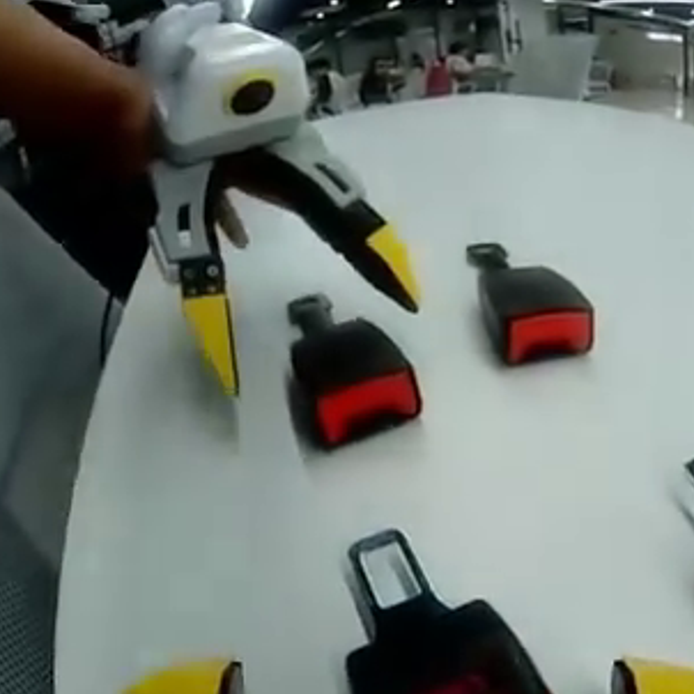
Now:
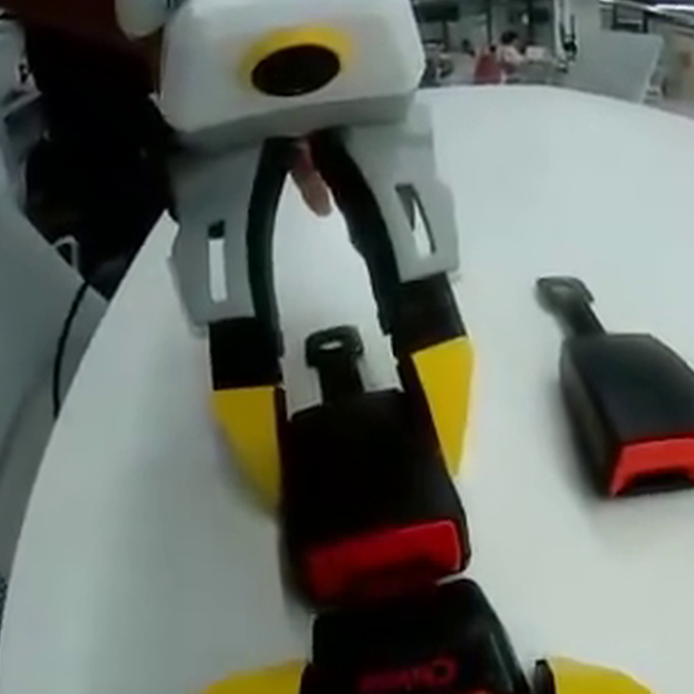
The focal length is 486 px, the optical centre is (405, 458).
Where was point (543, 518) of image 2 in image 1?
[467, 383]
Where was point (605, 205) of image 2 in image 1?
[529, 191]
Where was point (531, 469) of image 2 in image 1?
[459, 359]
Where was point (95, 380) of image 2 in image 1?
[128, 356]
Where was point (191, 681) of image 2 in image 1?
[231, 507]
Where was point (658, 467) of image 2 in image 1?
[541, 338]
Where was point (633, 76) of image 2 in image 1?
[571, 76]
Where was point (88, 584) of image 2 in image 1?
[146, 474]
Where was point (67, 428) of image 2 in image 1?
[111, 390]
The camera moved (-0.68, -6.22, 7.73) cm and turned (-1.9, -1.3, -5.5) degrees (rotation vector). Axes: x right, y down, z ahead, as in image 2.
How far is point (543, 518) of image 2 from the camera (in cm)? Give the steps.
In image 1: (467, 383)
Lens distortion: small
With the camera's turn undone = (467, 383) rotated by (1.9, 1.3, 5.5) degrees = (486, 373)
Shift in y = 373 − 518 = -145 px
Pixels from centre = 373 − 458 = -85 px
Depth = (focal length × move down − pixels from centre × move ahead) / shift = (486 × (-6.22) − (-85) × 7.73) / (-145) = (-3022.92 − (-657.05)) / (-145) = -2365.87 / (-145) = 16.3 cm
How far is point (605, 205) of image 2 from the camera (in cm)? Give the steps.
In image 1: (529, 191)
Lens distortion: too large to triangulate
Depth ≈ 36.6 cm
